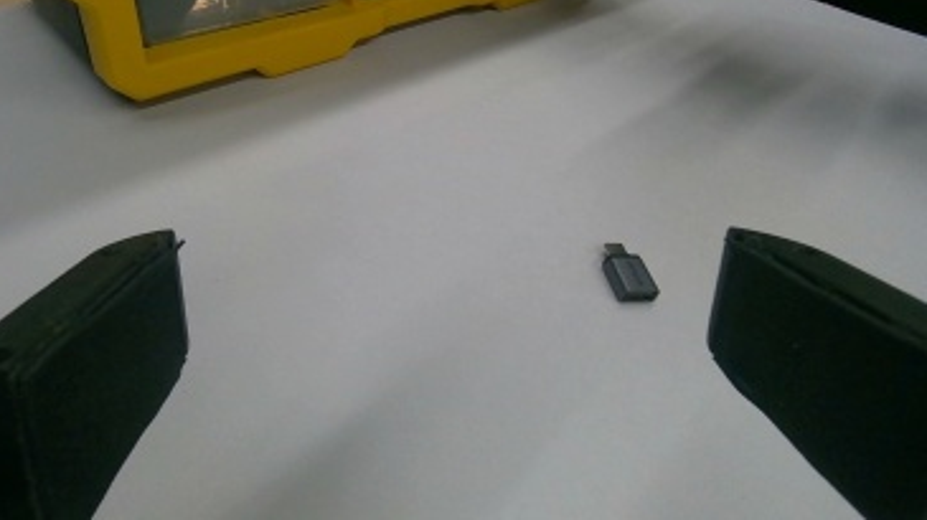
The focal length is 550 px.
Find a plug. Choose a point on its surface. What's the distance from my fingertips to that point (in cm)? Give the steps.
Where the fingertips would meet: at (436, 252), depth ≈ 11.4 cm
Plug: at (628, 277), depth ≈ 20.4 cm
Forward = object depth − fingertip depth = 20.4 − 11.4 = 9.0 cm
Right of the fingertips ≈ 7.9 cm
Down from the fingertips ≈ 1.5 cm
Straight-line distance = √(forward² + right² + down²) = √(9.0² + 7.9² + 1.5²) = 12.1 cm
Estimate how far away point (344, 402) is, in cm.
16.0
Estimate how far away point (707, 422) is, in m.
0.171
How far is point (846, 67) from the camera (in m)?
0.396
